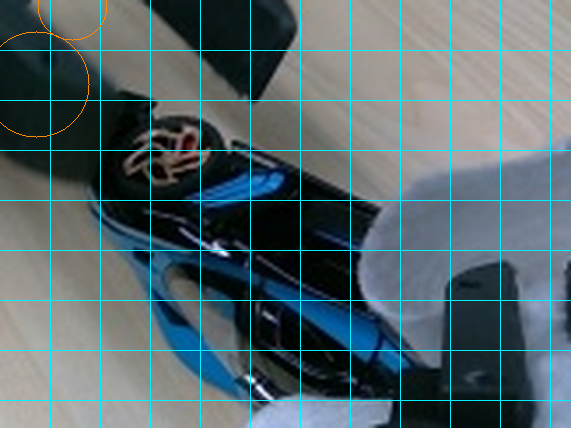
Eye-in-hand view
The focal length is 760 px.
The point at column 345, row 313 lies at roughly 13.4 cm from the camera.
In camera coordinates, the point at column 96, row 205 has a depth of 15.6 cm.
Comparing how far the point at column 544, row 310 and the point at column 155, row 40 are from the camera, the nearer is the point at column 544, row 310.
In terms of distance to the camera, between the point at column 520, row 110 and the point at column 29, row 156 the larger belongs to the point at column 520, row 110.
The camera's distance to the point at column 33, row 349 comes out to 21.1 cm.
